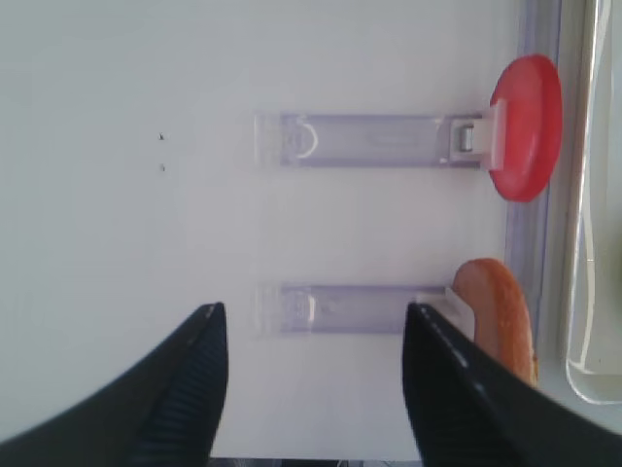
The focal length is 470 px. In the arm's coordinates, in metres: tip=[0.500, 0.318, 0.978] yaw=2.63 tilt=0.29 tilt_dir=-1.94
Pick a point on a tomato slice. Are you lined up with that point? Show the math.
Tomato slice: pixel (527, 127)
Where the gripper would land: (323, 227)
Error right in the image ≈ 0.102 m
Error up in the image ≈ 0.059 m
Image right, in the arm's axes = (cos(yaw), sin(yaw)) = (cos(2.63), sin(2.63)) = (-0.872, 0.490)
Image up, in the arm's axes = (-sin(yaw), cos(yaw)) = (-0.490, -0.872)
Move = error right * image right + error up * image up = 0.102 * (-0.872, 0.490) + 0.059 * (-0.490, -0.872) = (-0.118, -0.001) m
New position = tip + move = (0.500, 0.318) + (-0.118, -0.001) = (0.382, 0.317) m
Length of the move = sqrt((-0.118)^2 + (-0.001)^2) = 0.118 m
Lined up (within 0.02 m)? 0.118 >= 0.02, so no
